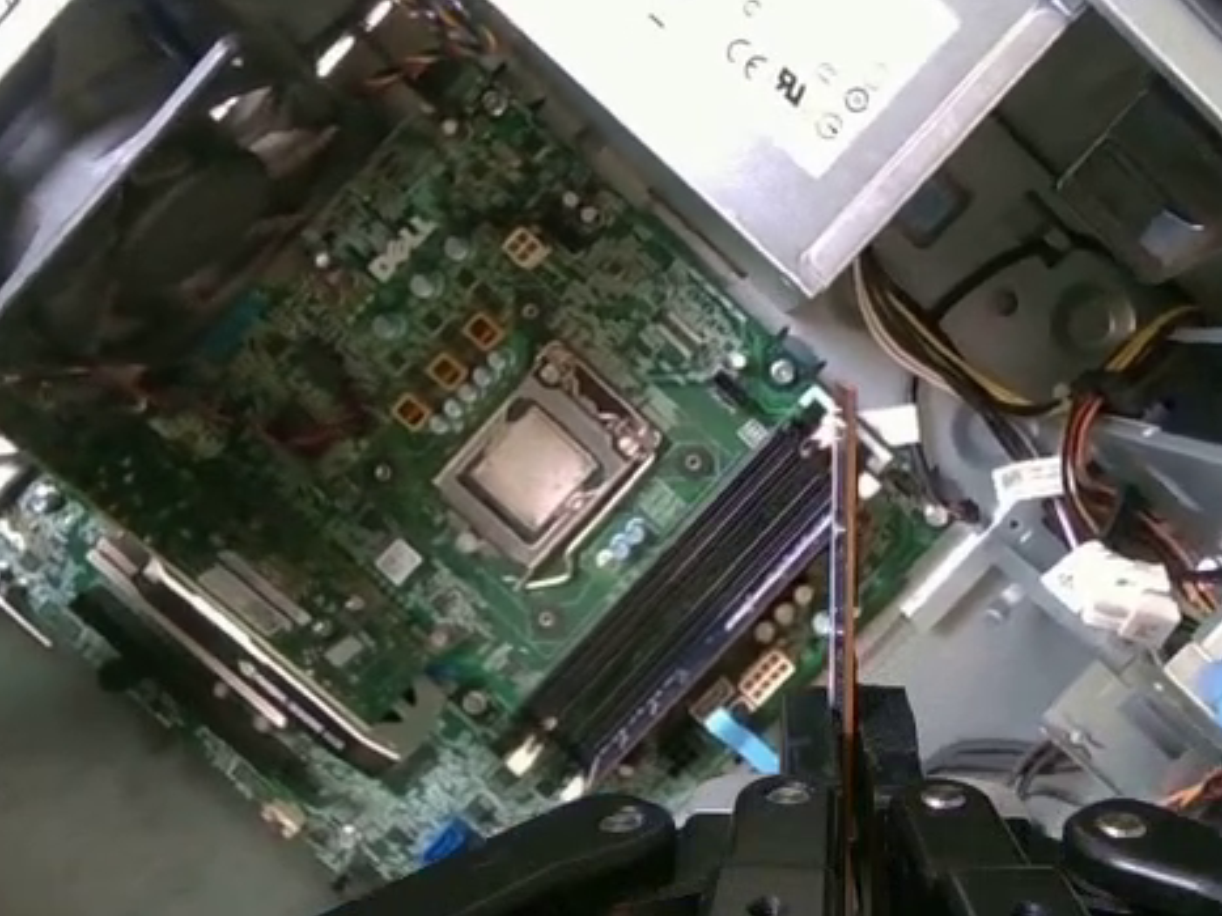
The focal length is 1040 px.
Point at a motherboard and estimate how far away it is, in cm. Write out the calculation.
Pixel: (453, 529)
Opposite edges: (204, 750), (669, 229)
Apparent size = √((669 - 204)² + (750 - 229)²) = 698 px
Real size ≈ 24.5 cm
Depth = focal length × real size / apparent size = 1040 × 24.5 / 698 = 36.5 cm
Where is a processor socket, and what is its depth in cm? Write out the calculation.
Pixel: (563, 448)
Opposite edges: (478, 536), (613, 390)
Apparent size = √((613 - 478)² + (536 - 390)²) = 199 px
Real size ≈ 6.8 cm
Depth = focal length × real size / apparent size = 1040 × 6.8 / 199 = 35.5 cm
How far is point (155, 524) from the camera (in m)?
0.293
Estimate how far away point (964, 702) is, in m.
0.380
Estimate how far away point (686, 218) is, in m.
0.351
